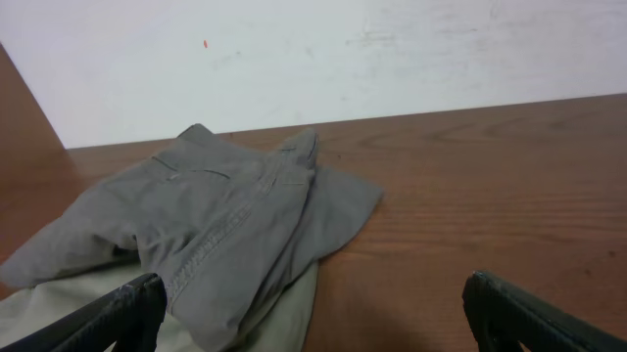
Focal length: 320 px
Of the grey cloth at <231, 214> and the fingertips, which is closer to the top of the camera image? the grey cloth at <231, 214>
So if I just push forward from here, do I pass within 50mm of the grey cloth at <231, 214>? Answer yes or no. no
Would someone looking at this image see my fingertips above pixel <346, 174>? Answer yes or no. no
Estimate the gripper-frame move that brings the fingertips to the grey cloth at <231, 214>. 67mm left, 69mm down, 147mm forward
